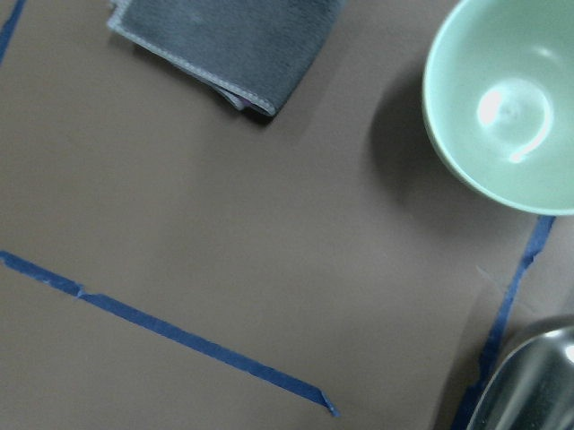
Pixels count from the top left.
### Give an estimate of the distance between point column 109, row 167 and point column 256, row 293. Answer in cm.
13.6 centimeters

### Give an estimate of the distance between point column 424, row 374 and point column 375, row 210. Answer in cm.
11.2 centimeters

### Give an estimate of the distance between point column 404, row 399 and point column 113, row 339. Answer in cm.
20.1 centimeters

### Is point column 113, row 339 less than 45 centimeters from the camera? Answer yes or no.
yes

### How far is point column 256, row 293 from where the picture was taken, in cm?
28.0 centimeters

### Give me the range from the camera to point column 63, row 331. Answer in cm.
29.1 centimeters

